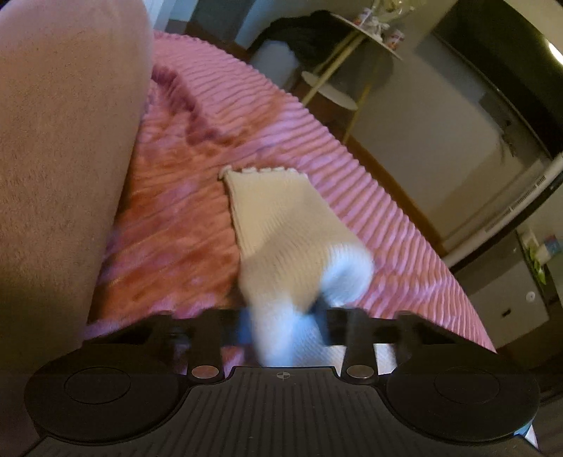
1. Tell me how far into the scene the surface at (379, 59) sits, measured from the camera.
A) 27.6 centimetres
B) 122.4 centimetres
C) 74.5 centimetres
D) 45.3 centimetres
B
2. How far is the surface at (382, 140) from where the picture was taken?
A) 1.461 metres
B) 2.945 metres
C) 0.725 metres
A
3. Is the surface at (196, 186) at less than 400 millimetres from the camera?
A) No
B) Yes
B
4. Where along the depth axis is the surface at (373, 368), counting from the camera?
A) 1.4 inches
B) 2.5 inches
B
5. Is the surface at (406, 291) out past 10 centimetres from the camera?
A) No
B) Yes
B
